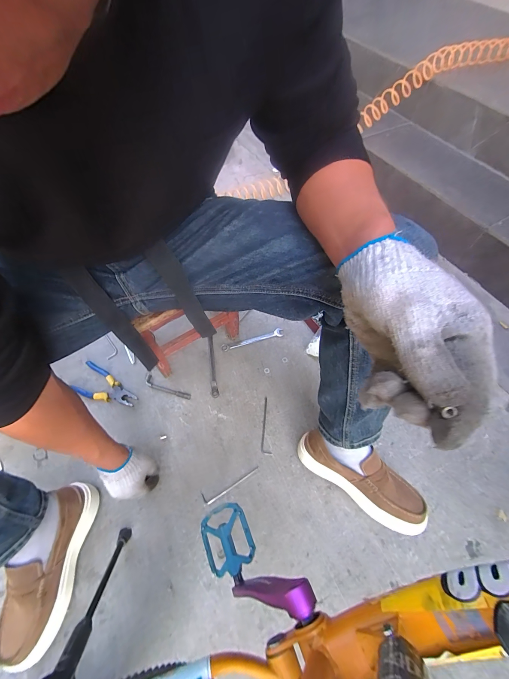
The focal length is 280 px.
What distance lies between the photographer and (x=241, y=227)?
395 mm

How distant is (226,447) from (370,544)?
1.195 feet

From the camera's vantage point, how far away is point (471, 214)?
916 millimetres

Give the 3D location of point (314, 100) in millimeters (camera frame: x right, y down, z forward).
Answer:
(62, -249, 290)

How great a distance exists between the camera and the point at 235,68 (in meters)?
0.213

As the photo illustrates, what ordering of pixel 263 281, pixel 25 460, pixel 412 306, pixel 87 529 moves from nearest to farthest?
1. pixel 412 306
2. pixel 263 281
3. pixel 87 529
4. pixel 25 460

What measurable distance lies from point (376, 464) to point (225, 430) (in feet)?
1.137

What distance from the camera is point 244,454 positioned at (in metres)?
0.667

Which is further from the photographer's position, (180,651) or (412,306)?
(180,651)

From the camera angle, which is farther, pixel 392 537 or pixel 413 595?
pixel 392 537

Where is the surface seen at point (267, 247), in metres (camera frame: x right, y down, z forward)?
(0.017, -0.124, 0.373)

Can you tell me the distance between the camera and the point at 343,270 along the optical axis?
25.6 cm

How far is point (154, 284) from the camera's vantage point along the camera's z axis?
0.413 metres

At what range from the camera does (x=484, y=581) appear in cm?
24.9

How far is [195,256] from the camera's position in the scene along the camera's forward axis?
403 millimetres

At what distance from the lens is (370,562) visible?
0.564 metres

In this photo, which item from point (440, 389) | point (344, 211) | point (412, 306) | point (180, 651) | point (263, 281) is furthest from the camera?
point (180, 651)

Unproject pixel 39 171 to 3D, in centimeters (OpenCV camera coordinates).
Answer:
(-15.8, -12.3, 20.4)

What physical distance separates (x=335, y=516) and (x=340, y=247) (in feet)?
1.947

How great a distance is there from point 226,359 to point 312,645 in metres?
0.575

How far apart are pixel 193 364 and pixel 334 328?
48.1 cm

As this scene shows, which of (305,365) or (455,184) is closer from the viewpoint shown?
(305,365)

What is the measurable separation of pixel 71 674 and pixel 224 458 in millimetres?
378
